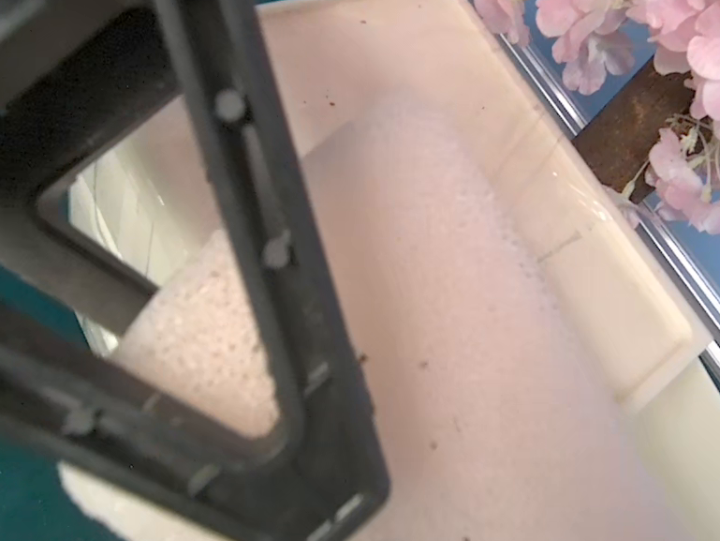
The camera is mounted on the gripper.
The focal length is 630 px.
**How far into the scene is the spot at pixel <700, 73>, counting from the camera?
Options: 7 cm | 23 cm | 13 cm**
23 cm

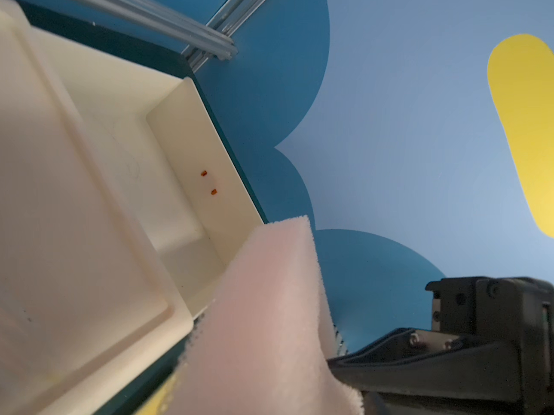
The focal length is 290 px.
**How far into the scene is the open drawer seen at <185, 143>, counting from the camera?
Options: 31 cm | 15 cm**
31 cm

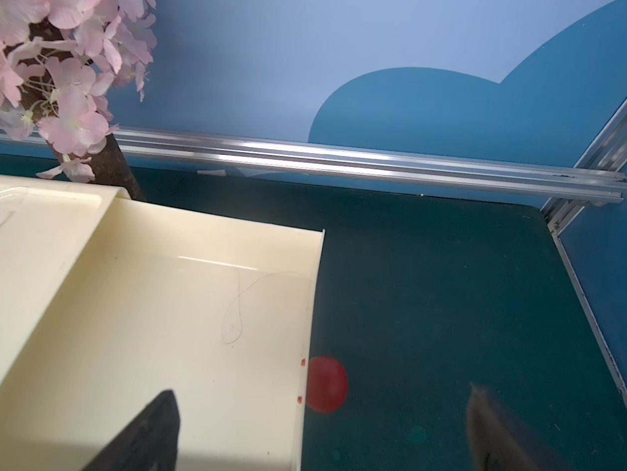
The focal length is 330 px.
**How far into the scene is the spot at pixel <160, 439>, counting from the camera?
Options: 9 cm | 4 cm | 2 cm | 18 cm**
9 cm

